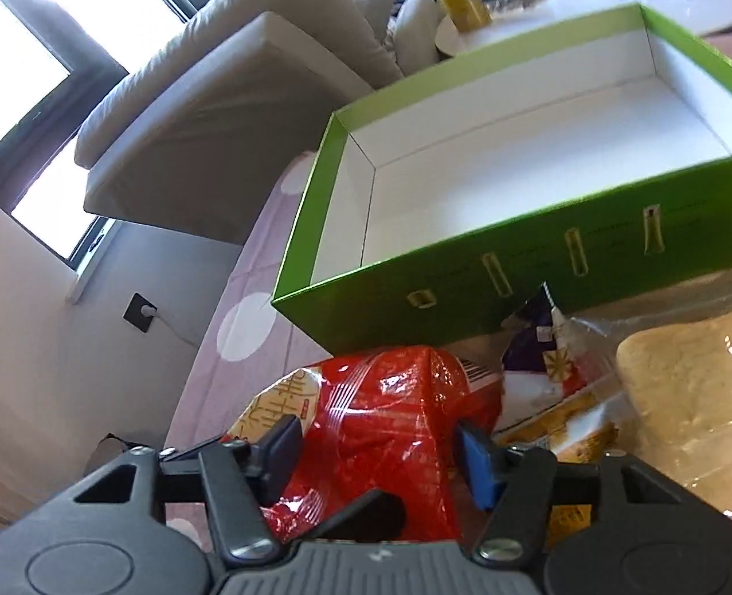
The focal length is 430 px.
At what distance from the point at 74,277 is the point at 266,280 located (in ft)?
2.711

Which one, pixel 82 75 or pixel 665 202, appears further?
pixel 82 75

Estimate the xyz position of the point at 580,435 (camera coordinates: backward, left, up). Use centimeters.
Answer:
(-13.2, -7.6, -4.8)

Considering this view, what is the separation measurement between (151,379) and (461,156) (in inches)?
39.25

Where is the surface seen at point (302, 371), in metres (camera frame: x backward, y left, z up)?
(-0.160, 0.024, -0.028)

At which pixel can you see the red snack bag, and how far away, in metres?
[389,430], 0.123 metres

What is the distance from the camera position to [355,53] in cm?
54.9

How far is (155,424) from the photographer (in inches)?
38.54

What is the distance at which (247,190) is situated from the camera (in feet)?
2.351

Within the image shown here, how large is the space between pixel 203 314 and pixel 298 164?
0.859m

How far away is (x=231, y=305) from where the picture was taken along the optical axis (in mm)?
370

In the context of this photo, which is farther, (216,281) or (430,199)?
(216,281)

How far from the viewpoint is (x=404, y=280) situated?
0.183 meters

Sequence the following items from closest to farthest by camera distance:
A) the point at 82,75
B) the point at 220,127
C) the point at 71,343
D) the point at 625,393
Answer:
the point at 625,393 → the point at 220,127 → the point at 71,343 → the point at 82,75

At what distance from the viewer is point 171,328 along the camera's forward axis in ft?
3.608

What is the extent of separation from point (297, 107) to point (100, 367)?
0.793m

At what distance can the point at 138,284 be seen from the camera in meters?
1.039

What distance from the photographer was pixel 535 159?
266 millimetres
